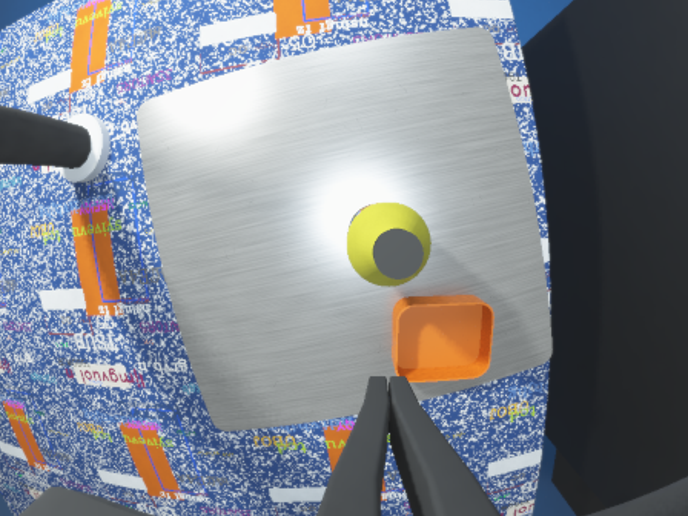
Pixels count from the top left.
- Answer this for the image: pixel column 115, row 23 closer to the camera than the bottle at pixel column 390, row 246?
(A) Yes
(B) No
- B
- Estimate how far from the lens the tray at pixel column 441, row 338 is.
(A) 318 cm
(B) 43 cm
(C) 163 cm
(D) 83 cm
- B
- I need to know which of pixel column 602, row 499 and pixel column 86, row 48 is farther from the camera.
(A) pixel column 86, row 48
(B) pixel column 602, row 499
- B
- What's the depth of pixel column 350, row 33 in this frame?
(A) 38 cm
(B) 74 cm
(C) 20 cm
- A
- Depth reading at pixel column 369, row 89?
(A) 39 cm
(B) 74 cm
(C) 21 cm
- A
